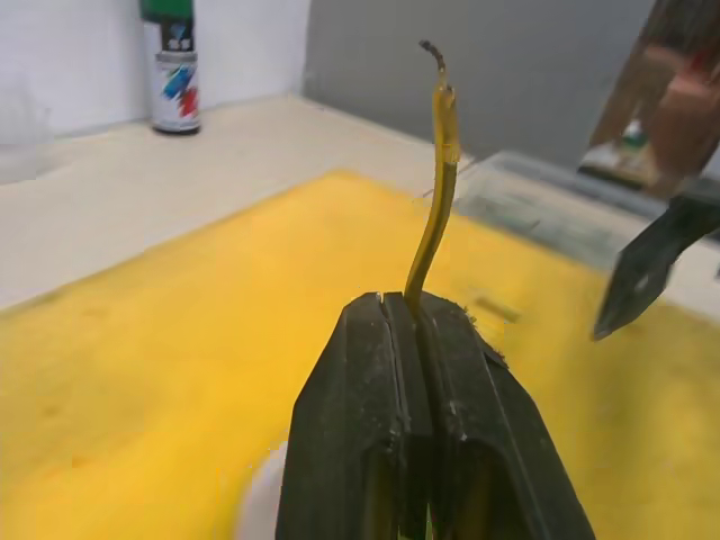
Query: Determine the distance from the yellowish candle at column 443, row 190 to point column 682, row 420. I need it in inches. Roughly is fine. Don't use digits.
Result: Twelve inches
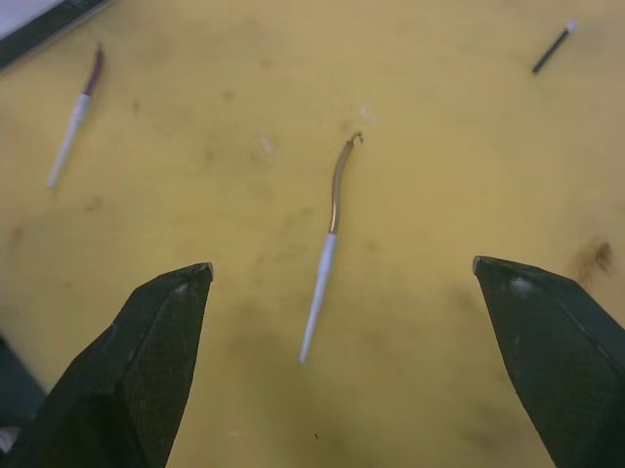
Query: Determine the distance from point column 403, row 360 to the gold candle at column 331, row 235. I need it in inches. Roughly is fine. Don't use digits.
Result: Two inches
